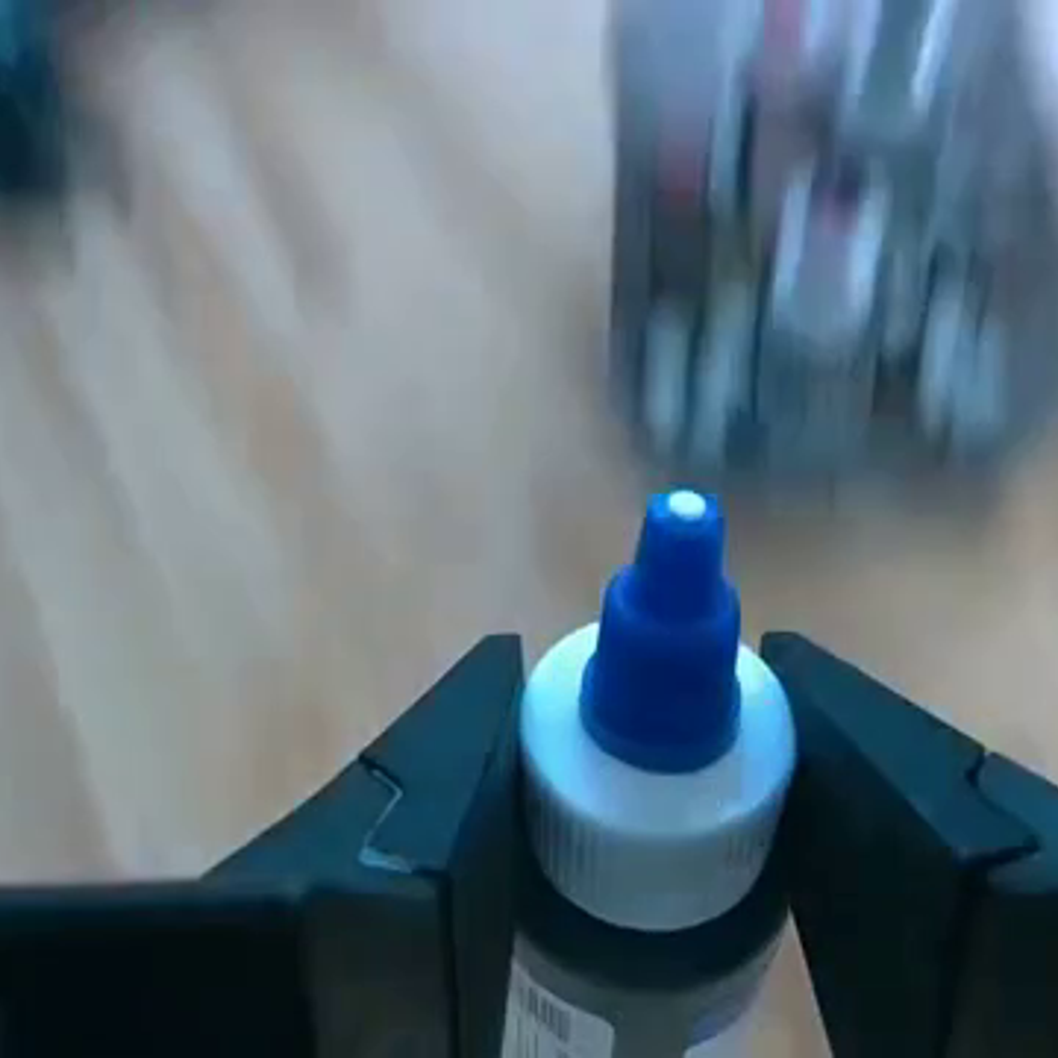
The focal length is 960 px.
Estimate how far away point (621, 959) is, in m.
0.088
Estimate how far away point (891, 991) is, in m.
0.078
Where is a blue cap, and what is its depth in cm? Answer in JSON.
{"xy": [659, 636], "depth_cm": 8.0}
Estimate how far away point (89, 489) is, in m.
0.367
